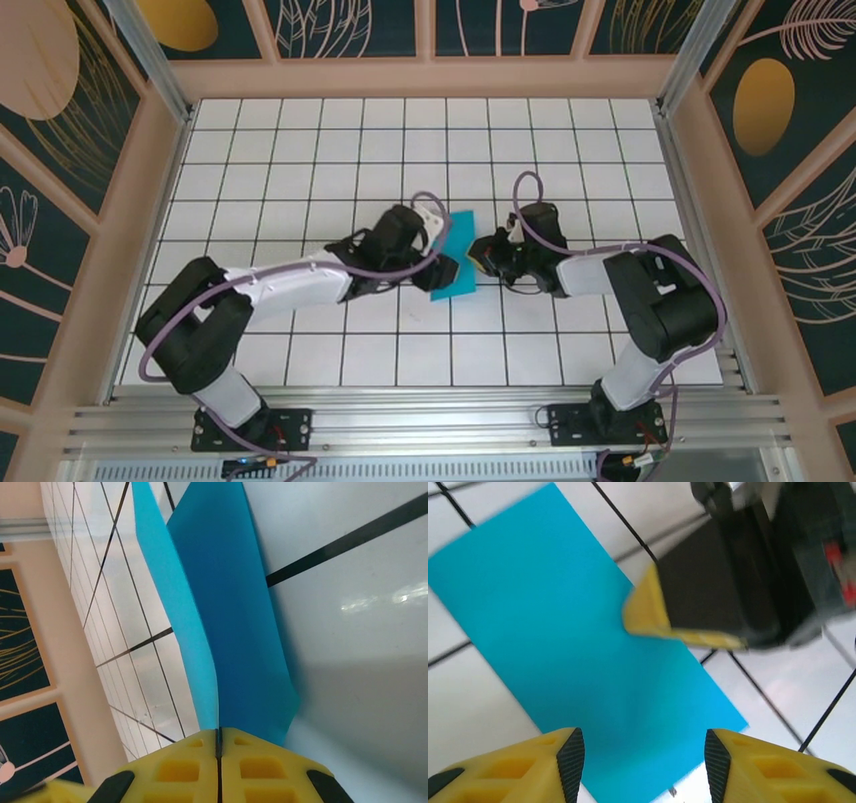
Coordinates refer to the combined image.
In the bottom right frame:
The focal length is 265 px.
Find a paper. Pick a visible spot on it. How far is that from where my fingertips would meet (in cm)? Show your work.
Where the fingertips would meet: pixel (644, 740), depth: about 9.4 cm
Paper: pixel (583, 650), depth: about 15.9 cm
Forward = object depth - fingertip depth = 15.9 - 9.4 = 6.5 cm
Right of the fingertips: about -3.6 cm
Down from the fingertips: about -3.1 cm
Total distance = sqrt(forward^2 + right^2 + down^2) = sqrt(6.5^2 + (-3.6)^2 + (-3.1)^2) = 8.1 cm
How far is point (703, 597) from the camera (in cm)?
11.6
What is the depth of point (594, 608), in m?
0.162
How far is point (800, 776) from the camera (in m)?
0.063
